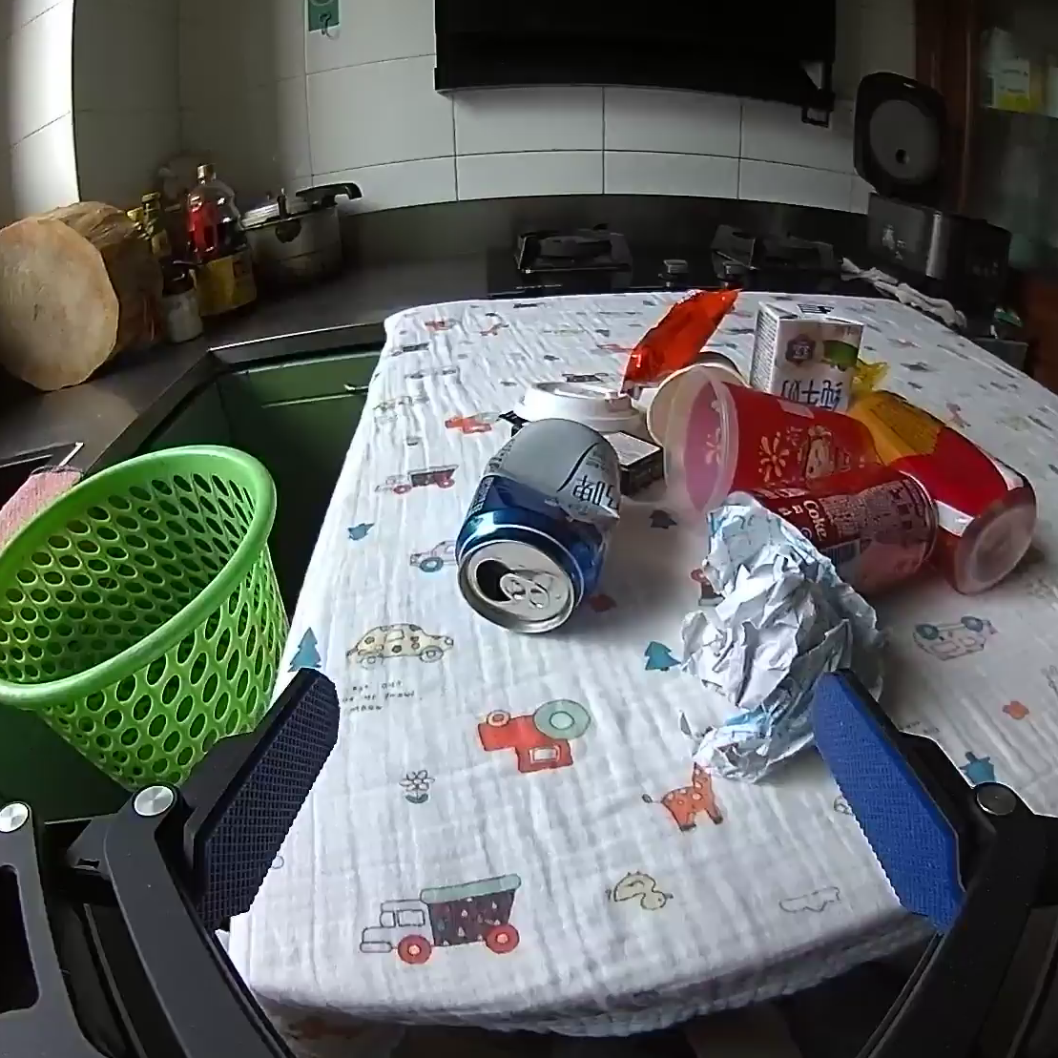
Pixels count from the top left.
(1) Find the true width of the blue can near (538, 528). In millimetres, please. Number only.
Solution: 66
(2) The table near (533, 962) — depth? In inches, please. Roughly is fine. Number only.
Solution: 6
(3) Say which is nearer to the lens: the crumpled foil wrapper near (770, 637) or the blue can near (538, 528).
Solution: crumpled foil wrapper
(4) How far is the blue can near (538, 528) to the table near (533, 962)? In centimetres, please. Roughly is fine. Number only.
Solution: 17
